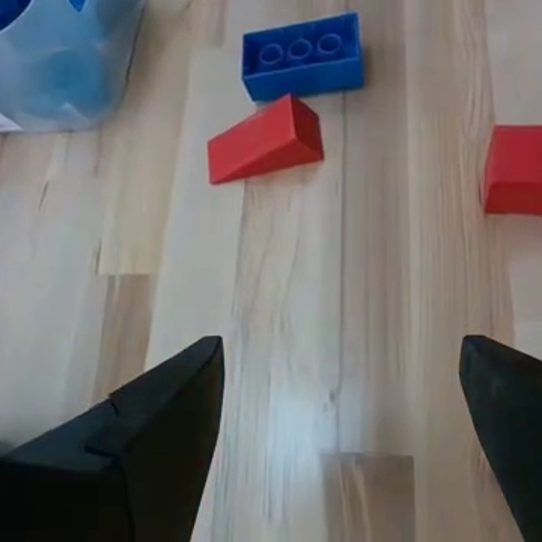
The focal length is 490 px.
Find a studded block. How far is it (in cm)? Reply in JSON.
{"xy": [303, 54], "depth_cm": 25.8}
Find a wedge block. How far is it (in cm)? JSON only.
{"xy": [265, 140], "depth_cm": 25.2}
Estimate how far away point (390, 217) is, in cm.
24.2
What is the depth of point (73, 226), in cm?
28.4
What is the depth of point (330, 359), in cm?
22.6
